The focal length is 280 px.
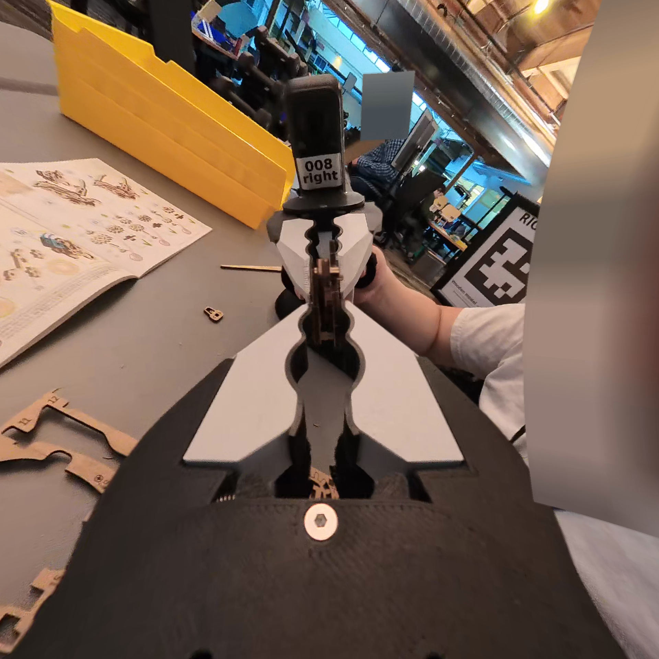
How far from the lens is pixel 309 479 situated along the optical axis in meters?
0.195

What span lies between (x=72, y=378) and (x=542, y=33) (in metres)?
6.455

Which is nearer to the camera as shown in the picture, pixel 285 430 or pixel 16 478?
pixel 285 430

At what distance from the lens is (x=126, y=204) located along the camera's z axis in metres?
0.295

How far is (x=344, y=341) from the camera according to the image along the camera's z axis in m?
0.134

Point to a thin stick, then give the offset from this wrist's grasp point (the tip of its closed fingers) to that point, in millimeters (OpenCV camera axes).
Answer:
(249, 267), offset (-99, -63, 192)

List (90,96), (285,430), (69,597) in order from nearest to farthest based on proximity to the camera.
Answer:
(69,597)
(285,430)
(90,96)

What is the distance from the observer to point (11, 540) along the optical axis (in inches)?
4.25

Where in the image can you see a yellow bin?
(160, 117)

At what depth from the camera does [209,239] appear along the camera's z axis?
0.343m

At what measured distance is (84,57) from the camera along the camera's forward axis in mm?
307

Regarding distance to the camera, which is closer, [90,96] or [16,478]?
[16,478]

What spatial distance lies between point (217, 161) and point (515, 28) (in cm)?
635.7

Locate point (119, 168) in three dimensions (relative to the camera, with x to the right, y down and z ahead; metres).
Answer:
(-0.254, -0.195, 0.335)

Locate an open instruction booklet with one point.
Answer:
(71, 231)

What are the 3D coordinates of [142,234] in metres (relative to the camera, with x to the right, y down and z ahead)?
(-0.185, -0.094, 0.273)

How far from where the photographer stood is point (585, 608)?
43mm

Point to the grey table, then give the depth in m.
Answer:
[149, 342], 0.201 m

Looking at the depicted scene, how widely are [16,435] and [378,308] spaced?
0.349 metres

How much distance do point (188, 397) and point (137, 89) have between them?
430 mm

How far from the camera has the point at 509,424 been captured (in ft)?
0.985
